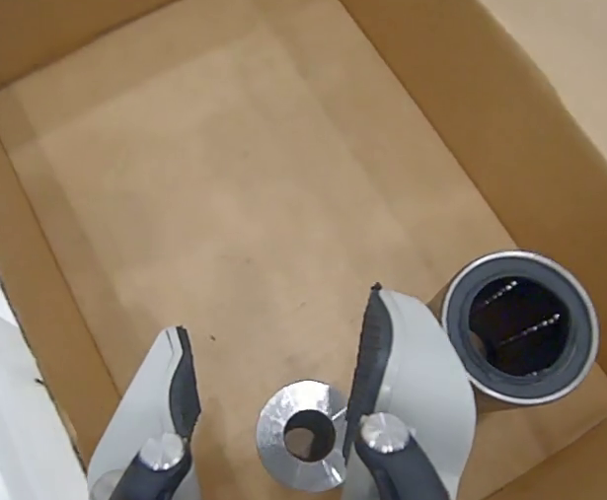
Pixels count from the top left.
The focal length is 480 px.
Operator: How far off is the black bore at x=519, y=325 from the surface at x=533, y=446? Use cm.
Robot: 6.9 cm.
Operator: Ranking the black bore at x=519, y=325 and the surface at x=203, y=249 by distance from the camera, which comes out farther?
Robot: The surface at x=203, y=249.
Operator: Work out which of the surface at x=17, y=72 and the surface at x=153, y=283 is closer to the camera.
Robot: The surface at x=153, y=283.
